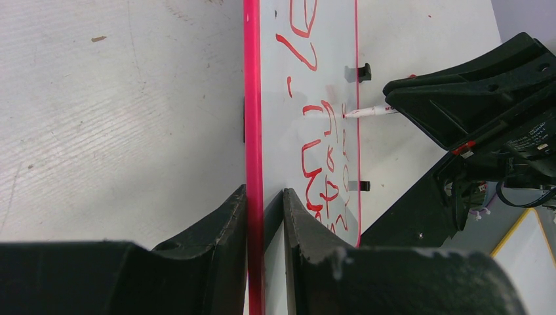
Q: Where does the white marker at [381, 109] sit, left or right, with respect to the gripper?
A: right
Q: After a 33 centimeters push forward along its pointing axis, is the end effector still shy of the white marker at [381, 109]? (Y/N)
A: N
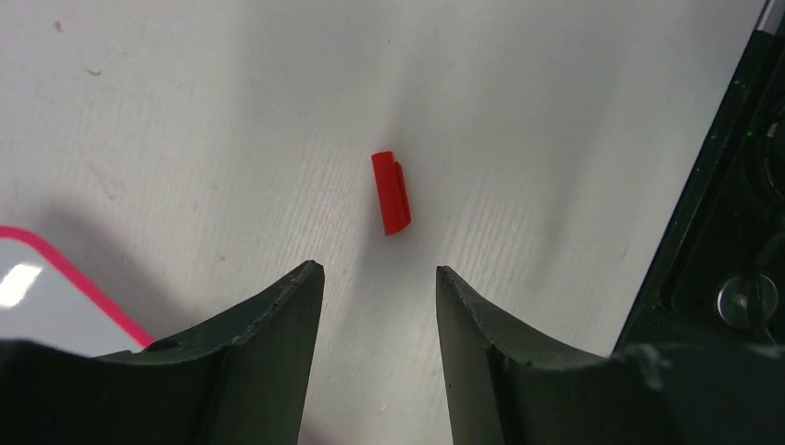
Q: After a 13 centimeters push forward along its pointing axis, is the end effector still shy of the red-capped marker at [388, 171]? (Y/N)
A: N
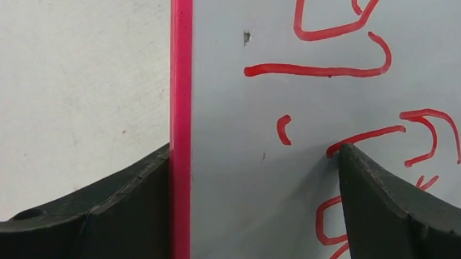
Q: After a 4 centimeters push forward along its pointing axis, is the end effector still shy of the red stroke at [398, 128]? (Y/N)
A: N
